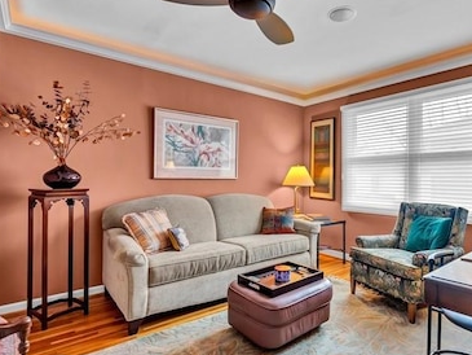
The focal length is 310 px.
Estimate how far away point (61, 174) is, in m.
2.621
